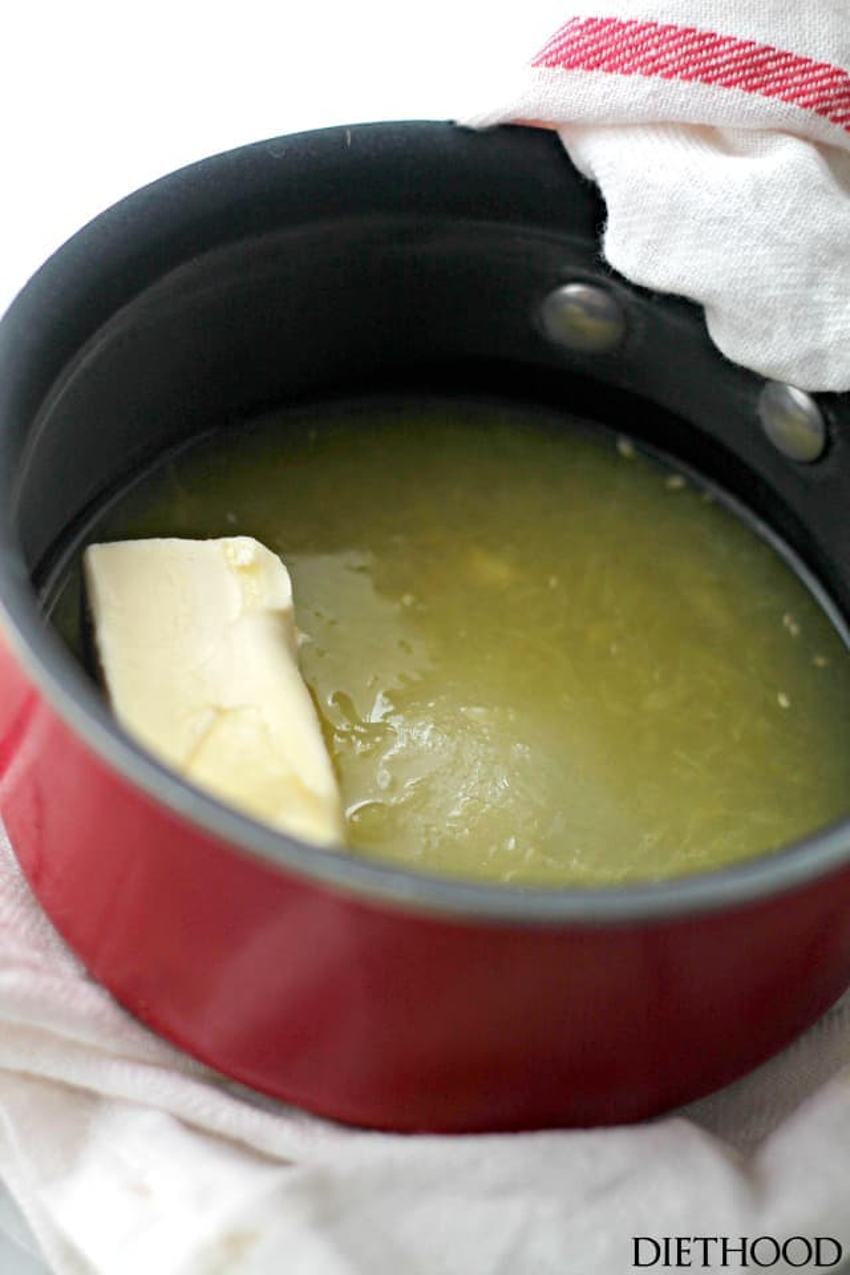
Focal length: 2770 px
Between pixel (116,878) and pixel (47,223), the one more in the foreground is pixel (116,878).
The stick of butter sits 47 cm from the camera.
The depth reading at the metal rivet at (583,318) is 54 cm.
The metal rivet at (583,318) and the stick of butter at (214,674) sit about 12 cm from each other.
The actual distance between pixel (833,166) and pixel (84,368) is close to 15 cm.
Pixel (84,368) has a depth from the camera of 48 cm.
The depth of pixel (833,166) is 53 cm.
